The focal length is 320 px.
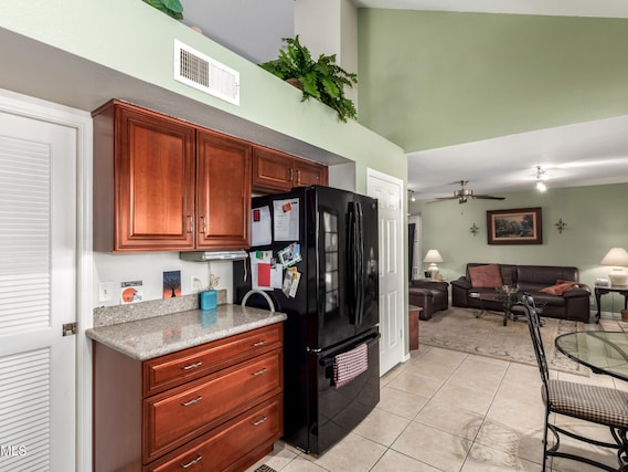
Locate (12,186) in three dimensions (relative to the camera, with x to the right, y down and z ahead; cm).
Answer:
(-155, -25, 161)

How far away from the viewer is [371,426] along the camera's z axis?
2.56 meters

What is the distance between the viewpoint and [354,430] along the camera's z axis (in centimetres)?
249

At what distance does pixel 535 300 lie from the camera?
237 inches

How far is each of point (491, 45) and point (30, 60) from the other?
12.4ft

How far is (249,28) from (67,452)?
442 cm

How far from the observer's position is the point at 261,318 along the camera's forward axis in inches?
81.9

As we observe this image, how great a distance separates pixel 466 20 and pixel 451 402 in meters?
3.81

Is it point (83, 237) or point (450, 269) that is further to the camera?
point (450, 269)

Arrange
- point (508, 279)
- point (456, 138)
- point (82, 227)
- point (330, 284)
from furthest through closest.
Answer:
point (508, 279) > point (456, 138) > point (330, 284) > point (82, 227)

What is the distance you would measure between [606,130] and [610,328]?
13.2ft

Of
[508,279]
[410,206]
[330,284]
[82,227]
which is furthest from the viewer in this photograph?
[410,206]

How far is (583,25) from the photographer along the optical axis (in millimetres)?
2949

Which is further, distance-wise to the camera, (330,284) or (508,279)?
(508,279)

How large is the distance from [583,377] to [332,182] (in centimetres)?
333

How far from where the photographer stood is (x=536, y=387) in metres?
3.27

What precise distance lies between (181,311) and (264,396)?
819mm

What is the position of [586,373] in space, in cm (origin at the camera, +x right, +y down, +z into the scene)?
(293, 148, 362)

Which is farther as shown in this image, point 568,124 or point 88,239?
point 568,124

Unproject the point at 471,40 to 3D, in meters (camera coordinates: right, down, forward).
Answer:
(1.64, -2.03, 3.45)

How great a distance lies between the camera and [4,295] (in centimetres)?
158

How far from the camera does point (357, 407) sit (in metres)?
2.52

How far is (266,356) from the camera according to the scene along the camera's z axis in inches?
82.8
